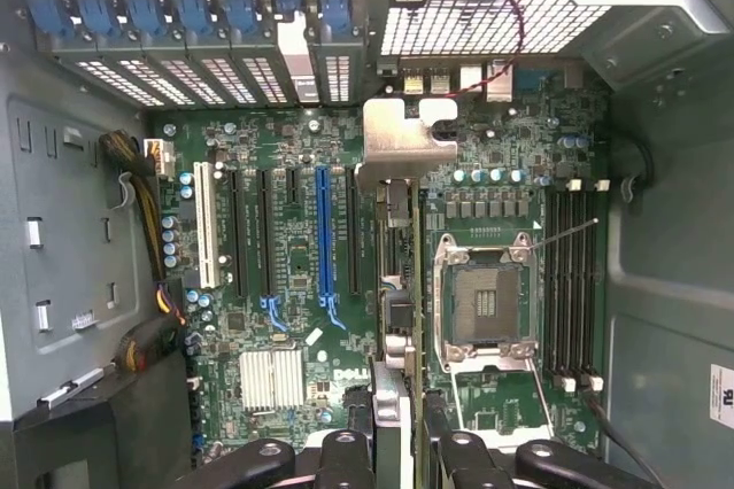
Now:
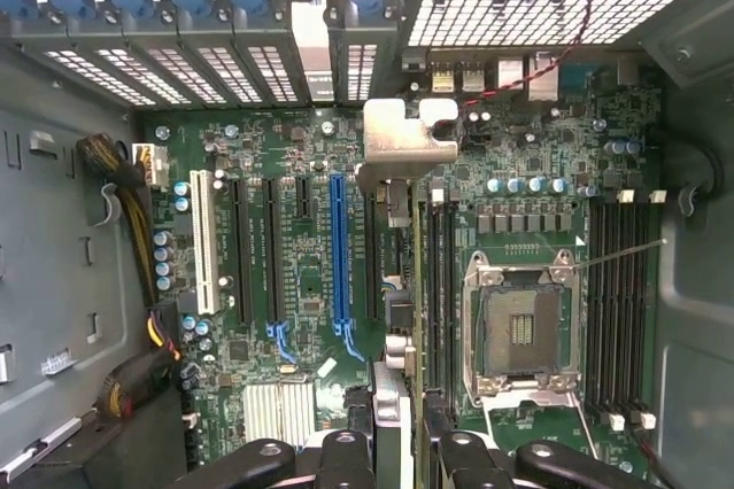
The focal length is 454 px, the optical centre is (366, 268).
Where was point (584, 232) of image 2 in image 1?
[540, 217]
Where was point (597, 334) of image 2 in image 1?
[553, 308]
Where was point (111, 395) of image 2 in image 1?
[128, 351]
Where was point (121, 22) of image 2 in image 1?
[140, 39]
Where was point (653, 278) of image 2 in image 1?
[602, 258]
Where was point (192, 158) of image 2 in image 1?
[195, 152]
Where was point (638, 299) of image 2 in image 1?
[588, 276]
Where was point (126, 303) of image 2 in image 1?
[139, 277]
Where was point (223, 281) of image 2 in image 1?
[222, 260]
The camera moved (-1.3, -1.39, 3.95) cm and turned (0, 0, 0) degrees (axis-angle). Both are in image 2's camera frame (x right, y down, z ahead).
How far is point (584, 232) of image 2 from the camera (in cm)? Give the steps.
In image 1: (540, 217)
Lens distortion: small
With the camera's turn undone = (540, 217) rotated by (0, 0, 0) degrees = (540, 217)
Parallax in x = 540 - 584 = -44 px
Pixels from centre = 540 - 366 = 174 px
Depth = (focal length × move right - pixels from centre × move ahead) / parallax = (454 × (-1.3) - 174 × 3.95) / (-44) = (-590.2 - 687.3) / (-44) = -1277.5 / (-44) = 29.0 cm
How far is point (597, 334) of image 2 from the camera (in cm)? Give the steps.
In image 1: (553, 308)
Lens distortion: small
With the camera's turn undone = (553, 308) rotated by (0, 0, 0) degrees = (553, 308)
Parallax in x = 553 - 597 = -44 px
Pixels from centre = 553 - 366 = 187 px
Depth = (focal length × move right - pixels from centre × move ahead) / parallax = (454 × (-1.3) - 187 × 3.95) / (-44) = (-590.2 - 738.65) / (-44) = -1328.85 / (-44) = 30.2 cm
